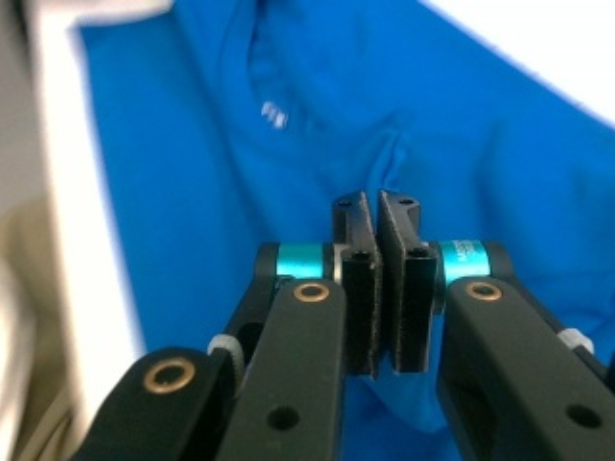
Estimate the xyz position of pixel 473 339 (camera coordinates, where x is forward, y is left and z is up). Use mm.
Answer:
(62, -25, -16)

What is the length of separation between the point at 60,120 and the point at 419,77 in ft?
0.691

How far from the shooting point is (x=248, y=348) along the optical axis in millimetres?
73

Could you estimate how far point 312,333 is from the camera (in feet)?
0.206

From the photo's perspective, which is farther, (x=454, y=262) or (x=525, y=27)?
(x=525, y=27)

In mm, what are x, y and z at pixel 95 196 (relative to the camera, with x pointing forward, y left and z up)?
(218, 108, 17)

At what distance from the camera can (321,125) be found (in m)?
0.204

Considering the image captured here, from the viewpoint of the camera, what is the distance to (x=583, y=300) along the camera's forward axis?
0.132 m

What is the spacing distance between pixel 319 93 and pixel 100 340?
0.152 metres

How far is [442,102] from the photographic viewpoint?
20.0 cm

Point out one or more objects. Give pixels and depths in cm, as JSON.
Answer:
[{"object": "blue cloth", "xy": [404, 145], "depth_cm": 18.8}]

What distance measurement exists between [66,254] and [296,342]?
18.1 cm

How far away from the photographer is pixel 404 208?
9.9 cm

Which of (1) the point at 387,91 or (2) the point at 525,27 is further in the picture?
(2) the point at 525,27

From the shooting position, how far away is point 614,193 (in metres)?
0.150

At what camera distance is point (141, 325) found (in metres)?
0.176

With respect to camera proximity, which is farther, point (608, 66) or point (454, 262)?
point (608, 66)

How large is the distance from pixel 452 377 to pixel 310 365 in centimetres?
3.2
